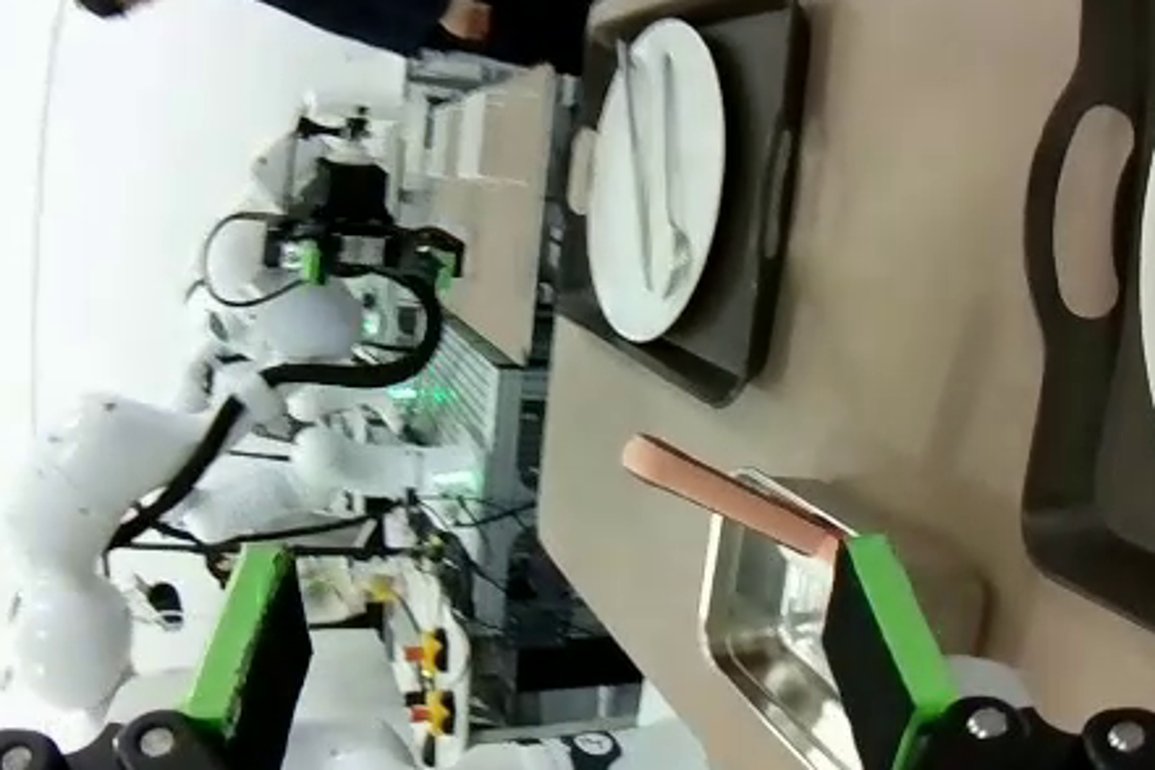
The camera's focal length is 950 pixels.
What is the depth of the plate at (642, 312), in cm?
75.2
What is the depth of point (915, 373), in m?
0.47
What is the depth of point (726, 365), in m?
0.65
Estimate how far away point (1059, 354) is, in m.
0.34
